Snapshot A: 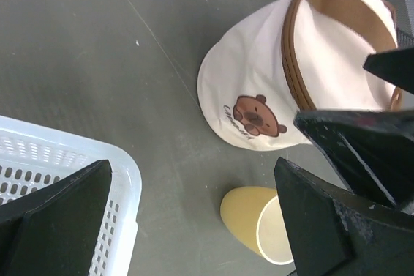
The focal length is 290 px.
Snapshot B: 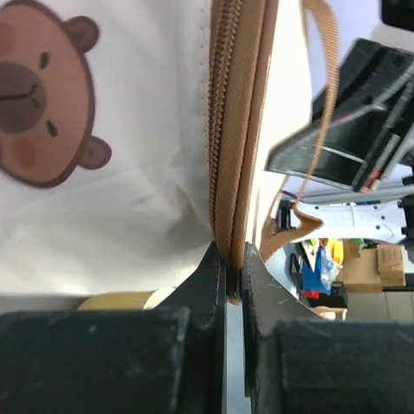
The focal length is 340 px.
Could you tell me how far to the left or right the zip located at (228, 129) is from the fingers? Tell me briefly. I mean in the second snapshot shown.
Laterally, the zip located at (228, 129) lies away from the gripper tips by 3 millimetres left.
